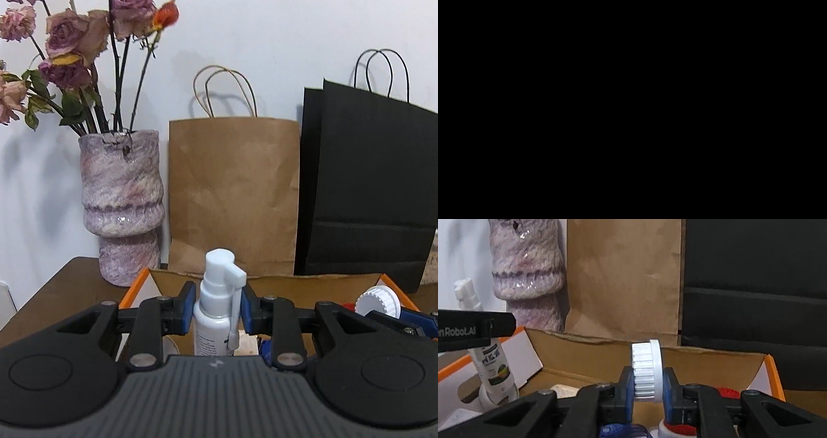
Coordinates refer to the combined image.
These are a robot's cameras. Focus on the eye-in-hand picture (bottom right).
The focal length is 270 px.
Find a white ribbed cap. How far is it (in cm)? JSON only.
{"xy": [646, 371], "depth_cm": 12.8}
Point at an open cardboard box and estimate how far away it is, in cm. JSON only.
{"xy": [590, 356], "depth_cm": 33.4}
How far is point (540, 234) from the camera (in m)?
0.389
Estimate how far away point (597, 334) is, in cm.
42.2
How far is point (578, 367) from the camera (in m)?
0.344
